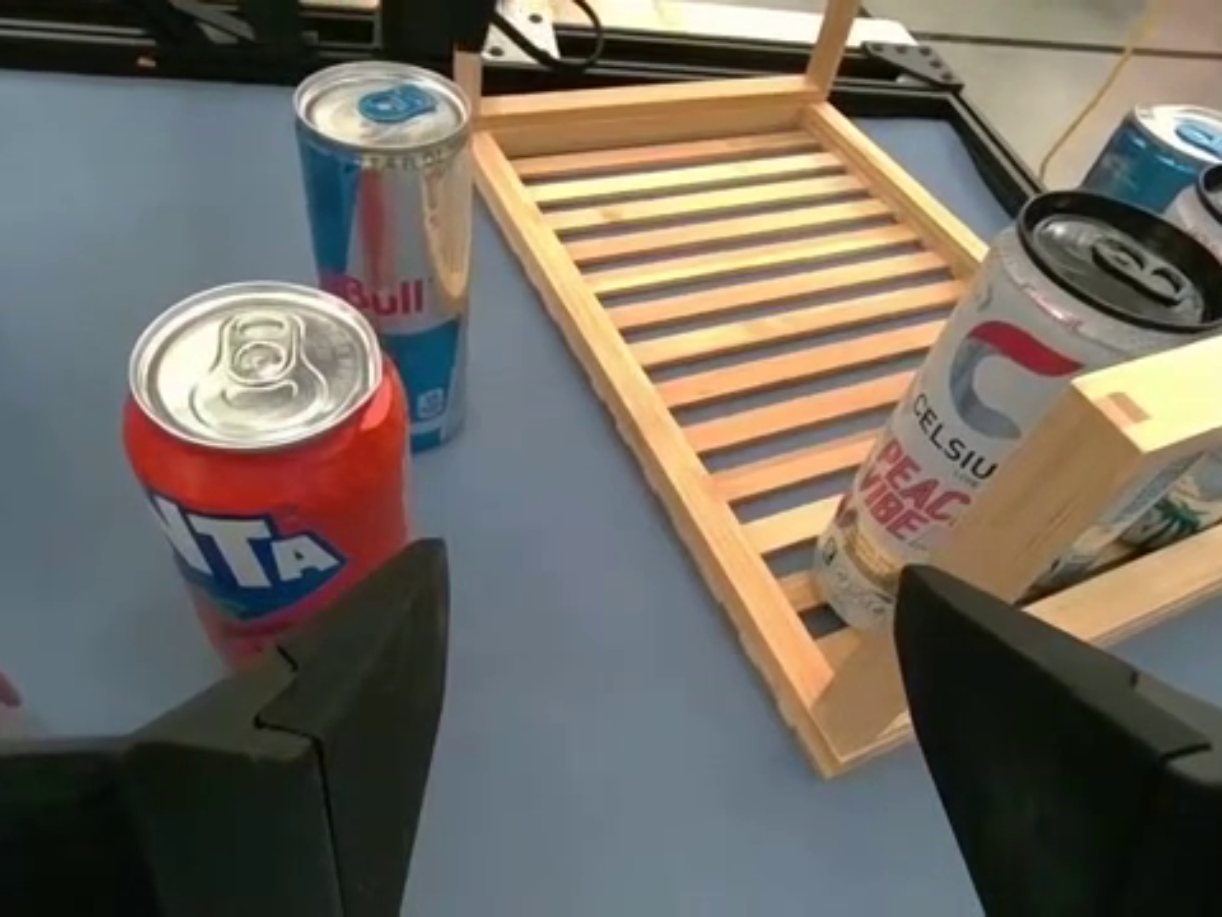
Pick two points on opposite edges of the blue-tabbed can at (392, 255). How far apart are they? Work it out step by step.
Physical size ~ 4.8 cm
Opposite edges: (317, 258), (470, 252)
Size in the image = sqrt((470 - 317)**2 + (258 - 252)**2) = 153 px
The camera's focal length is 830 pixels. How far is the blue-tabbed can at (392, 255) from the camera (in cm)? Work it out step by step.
Depth = focal length * physical size / size in the image = 830 * 4.8 / 153 = 26.0 cm
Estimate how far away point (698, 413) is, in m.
0.375
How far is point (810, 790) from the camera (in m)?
0.269
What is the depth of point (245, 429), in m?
0.176
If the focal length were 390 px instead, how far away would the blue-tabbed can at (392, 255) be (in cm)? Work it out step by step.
Depth = focal length * physical size / size in the image = 390 * 4.8 / 153 = 12.2 cm
